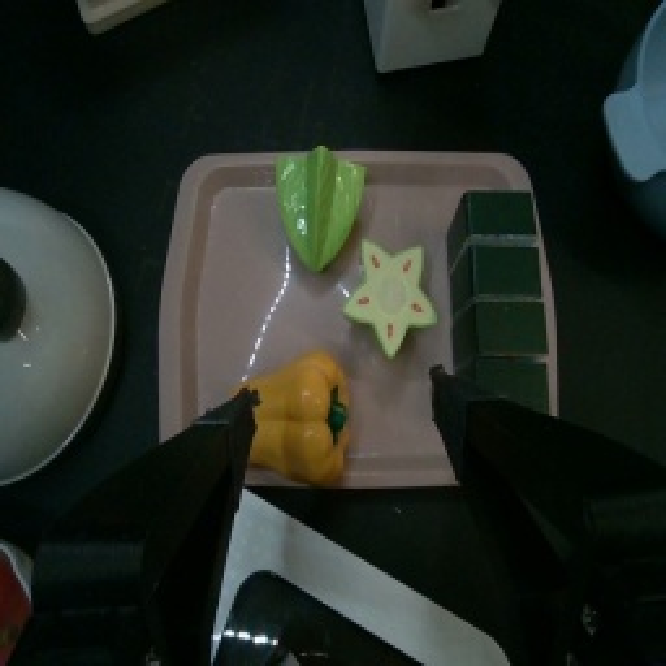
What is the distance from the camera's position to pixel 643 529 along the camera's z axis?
0.072 m

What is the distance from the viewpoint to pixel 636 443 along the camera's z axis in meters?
0.234

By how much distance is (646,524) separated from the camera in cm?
7.2

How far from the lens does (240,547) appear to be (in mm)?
212

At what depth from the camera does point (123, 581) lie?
69 mm

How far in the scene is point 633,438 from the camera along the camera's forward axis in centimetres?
23.5

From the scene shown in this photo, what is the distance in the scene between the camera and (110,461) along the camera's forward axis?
0.743ft

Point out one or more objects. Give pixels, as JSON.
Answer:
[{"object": "pink tray", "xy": [230, 261]}]

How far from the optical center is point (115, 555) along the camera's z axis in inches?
2.74
